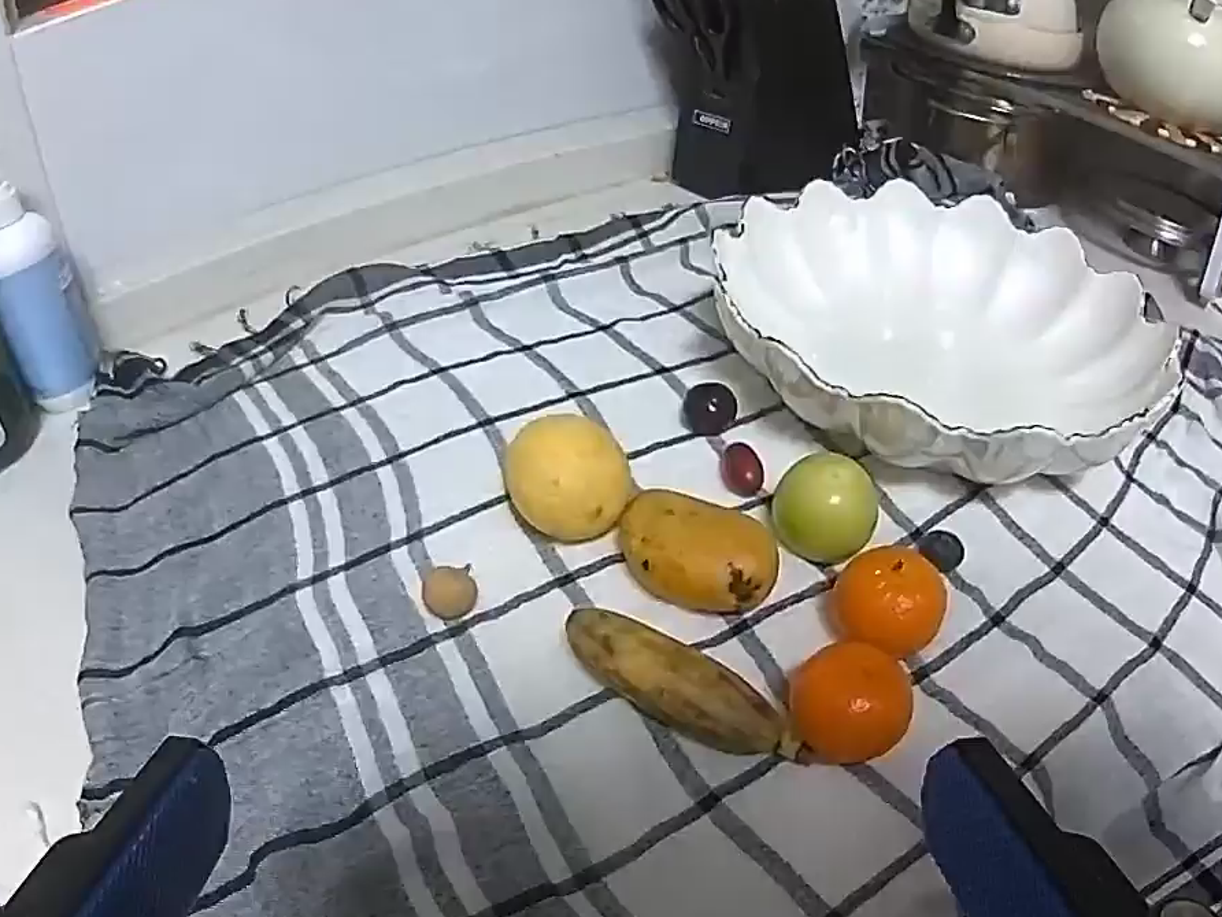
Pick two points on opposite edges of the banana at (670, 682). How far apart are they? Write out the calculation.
Physical size: about 10.0 cm
Opposite edges: (566, 626), (796, 750)
Apparent size = sqrt((796 - 566)^2 + (750 - 626)^2) = 261 px
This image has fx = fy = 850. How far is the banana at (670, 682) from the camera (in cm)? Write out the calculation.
Depth = focal length * physical size / apparent size = 850 * 10.0 / 261 = 32.6 cm
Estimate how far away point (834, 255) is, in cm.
53.1
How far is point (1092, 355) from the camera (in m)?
0.455
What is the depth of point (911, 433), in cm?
35.4
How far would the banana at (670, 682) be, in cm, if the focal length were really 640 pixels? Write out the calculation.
Depth = focal length * physical size / apparent size = 640 * 10.0 / 261 = 24.5 cm
